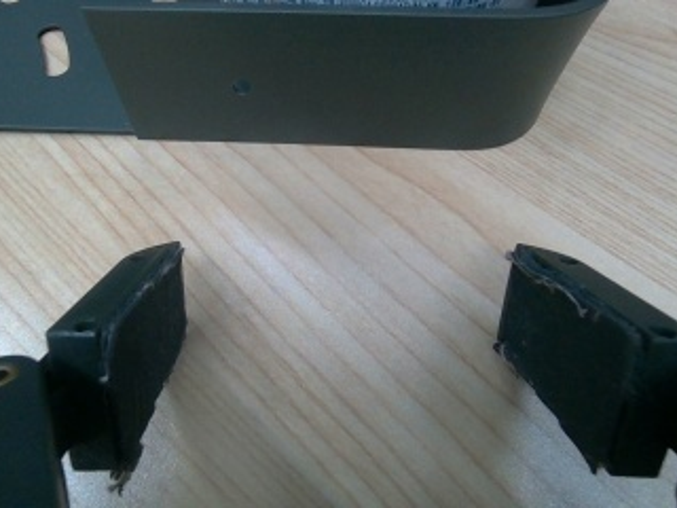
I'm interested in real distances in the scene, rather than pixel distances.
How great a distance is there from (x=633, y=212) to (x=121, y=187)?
0.446 ft

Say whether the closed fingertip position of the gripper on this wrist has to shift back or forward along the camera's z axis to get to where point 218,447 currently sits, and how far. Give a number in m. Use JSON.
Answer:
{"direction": "back", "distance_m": 0.021}

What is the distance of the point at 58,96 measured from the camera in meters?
0.132

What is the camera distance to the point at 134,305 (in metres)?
0.067

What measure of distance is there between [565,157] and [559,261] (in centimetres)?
6.5

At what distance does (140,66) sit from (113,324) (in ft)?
0.236

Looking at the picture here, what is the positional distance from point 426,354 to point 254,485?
0.045 m

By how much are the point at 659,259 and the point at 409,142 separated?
6.9 cm

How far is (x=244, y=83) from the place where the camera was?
111mm

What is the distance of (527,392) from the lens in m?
0.102

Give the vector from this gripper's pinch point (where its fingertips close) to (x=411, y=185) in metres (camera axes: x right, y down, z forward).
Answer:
(0.021, -0.025, 0.014)

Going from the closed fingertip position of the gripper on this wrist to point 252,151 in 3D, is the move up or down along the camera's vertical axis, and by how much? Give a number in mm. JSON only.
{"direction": "up", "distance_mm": 35}

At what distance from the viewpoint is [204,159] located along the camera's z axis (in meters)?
0.126

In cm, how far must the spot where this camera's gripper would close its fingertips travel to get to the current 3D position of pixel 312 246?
1.0

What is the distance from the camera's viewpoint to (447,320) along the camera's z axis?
109 mm

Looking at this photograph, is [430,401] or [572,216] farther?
[572,216]

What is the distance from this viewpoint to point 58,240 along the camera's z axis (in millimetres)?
111

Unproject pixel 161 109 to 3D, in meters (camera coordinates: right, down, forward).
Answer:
(-0.047, -0.038, 0.117)

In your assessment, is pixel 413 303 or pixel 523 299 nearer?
pixel 523 299

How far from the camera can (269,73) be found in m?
0.109

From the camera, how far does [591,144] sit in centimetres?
13.8

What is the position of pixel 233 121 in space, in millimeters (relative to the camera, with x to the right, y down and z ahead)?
(-28, -36, 122)

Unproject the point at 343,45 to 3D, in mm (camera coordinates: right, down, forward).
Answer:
(1, -47, 103)

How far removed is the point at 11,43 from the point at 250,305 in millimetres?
125

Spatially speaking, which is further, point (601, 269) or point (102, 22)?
point (601, 269)
